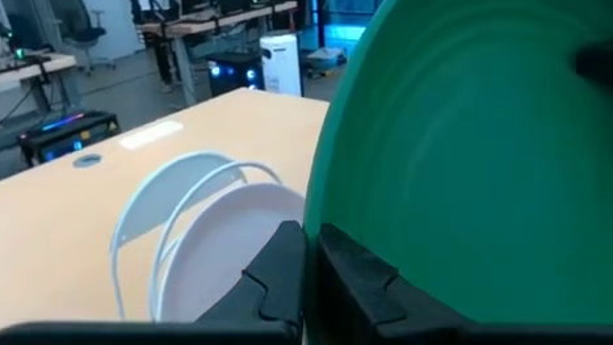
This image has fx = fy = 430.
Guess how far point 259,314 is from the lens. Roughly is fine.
Around 61mm
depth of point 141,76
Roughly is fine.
Around 4620mm
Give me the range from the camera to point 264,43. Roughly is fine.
Around 1757mm
